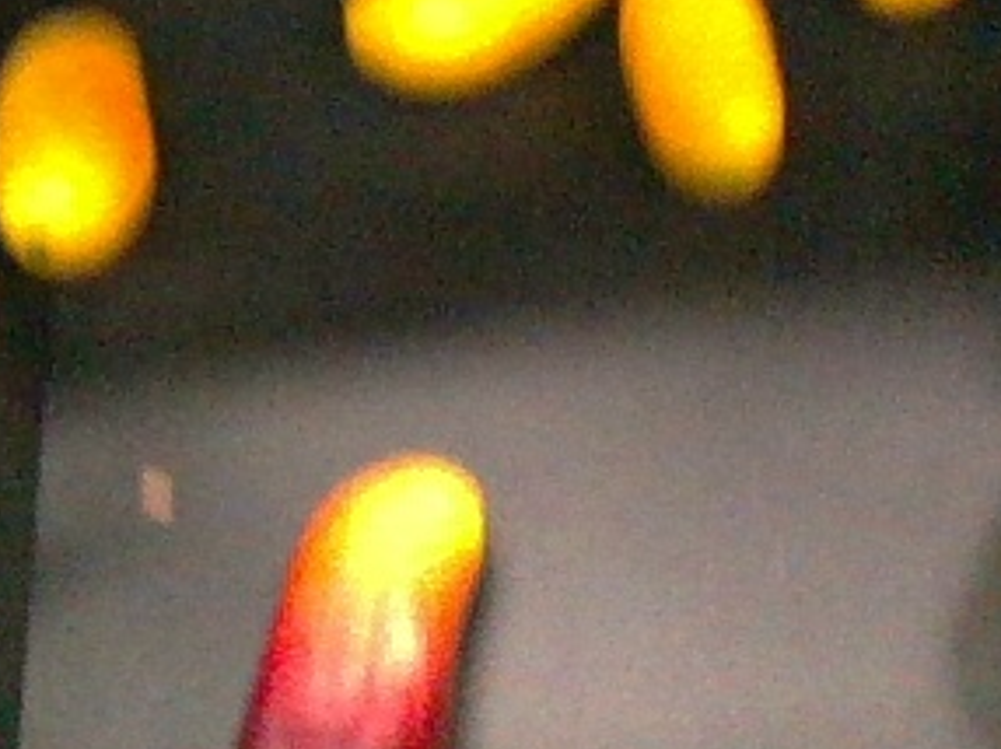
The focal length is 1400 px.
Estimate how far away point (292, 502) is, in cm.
48.4
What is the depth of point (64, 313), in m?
0.542
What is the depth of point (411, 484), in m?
0.456
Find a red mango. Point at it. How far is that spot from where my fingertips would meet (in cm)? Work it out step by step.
Where the fingertips would meet: pixel (510, 507), depth ≈ 10.0 cm
Red mango: pixel (348, 722), depth ≈ 39.7 cm
Ahead = object depth − fingertip depth = 39.7 − 10.0 = 29.7 cm
Right of the fingertips ≈ -2.3 cm
Down from the fingertips ≈ 12.8 cm
Distance = √(ahead² + right² + down²) = √(29.7² + (-2.3)² + 12.8²) = 32.4 cm
